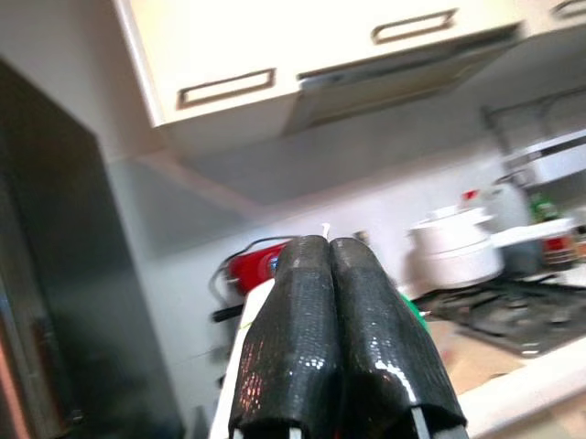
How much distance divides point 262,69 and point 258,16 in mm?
116

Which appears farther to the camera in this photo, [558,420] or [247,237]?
[247,237]

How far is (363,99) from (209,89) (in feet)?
1.240

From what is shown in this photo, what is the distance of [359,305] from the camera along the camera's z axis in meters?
0.065

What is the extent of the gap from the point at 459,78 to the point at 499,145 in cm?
30.5

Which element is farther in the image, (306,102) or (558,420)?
(306,102)

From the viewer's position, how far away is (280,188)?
0.993 m

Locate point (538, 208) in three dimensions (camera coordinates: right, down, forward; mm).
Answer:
(668, -27, 1020)

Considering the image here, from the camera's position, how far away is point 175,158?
0.942m

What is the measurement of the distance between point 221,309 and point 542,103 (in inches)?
46.39

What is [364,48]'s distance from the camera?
2.543ft

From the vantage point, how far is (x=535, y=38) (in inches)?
34.78

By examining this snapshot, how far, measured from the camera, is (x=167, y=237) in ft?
3.035

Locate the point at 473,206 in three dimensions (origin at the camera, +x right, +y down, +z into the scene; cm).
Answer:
(47.5, -3.3, 99.4)

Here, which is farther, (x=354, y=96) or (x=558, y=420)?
(x=354, y=96)

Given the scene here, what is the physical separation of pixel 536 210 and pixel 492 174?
0.173 metres

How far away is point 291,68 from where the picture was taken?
29.26 inches

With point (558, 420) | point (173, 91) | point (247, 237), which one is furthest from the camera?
point (247, 237)

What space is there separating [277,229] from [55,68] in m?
0.674

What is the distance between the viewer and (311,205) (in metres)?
1.007

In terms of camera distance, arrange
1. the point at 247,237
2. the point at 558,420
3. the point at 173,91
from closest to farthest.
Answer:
the point at 558,420, the point at 173,91, the point at 247,237

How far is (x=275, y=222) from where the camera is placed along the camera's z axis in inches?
38.71

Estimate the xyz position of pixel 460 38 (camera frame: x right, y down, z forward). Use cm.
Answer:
(36.3, -39.7, 81.9)
